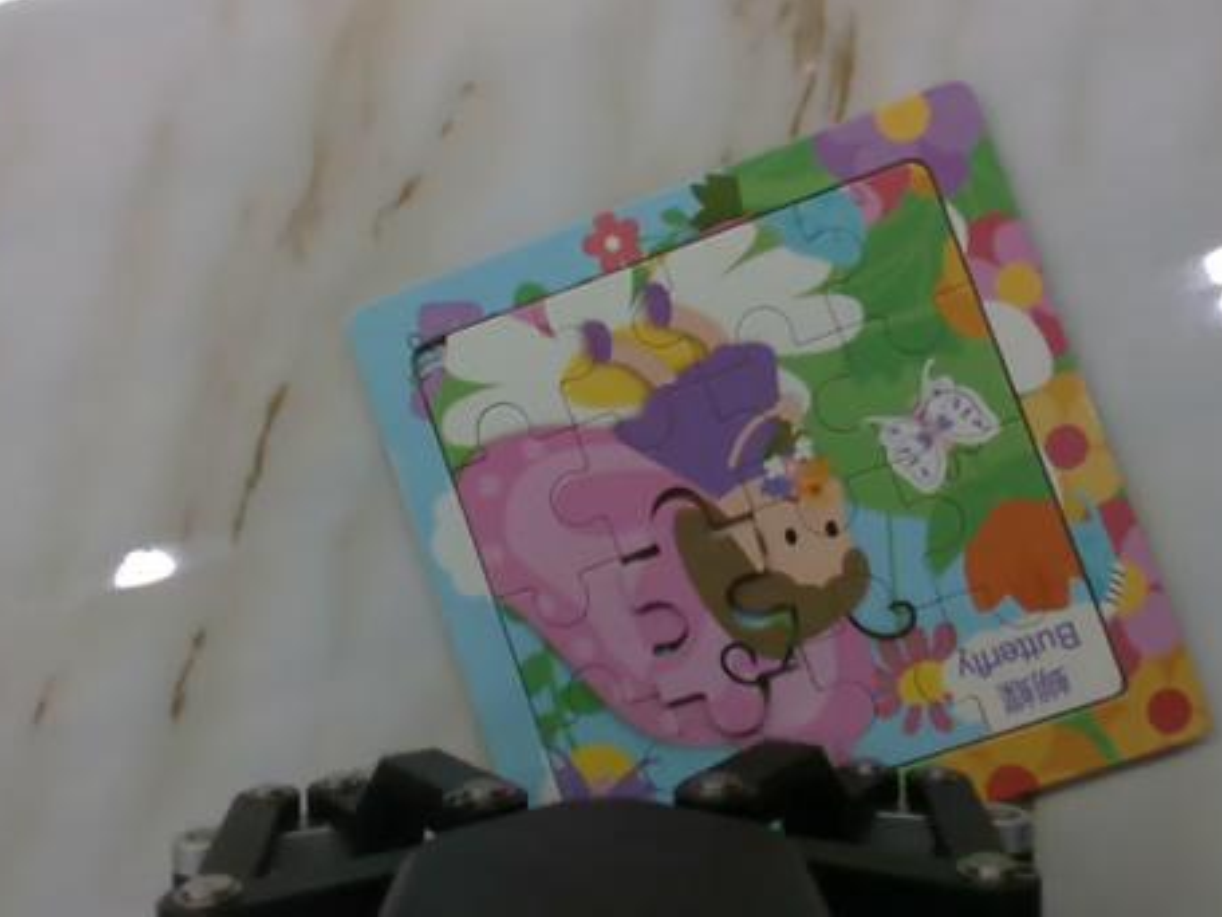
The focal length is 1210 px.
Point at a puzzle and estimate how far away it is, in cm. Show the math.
Pixel: (765, 492)
Edge pixels: (460, 645), (1086, 405)
Apparent span = √((1086 - 460)² + (645 - 405)²) = 670 px
Real span ≈ 14.6 cm
Distance from the camera = focal length × real span / apparent span = 1210 × 14.6 / 670 = 26.4 cm
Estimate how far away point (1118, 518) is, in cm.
25.5
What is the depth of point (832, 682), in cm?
26.1
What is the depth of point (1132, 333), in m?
0.260
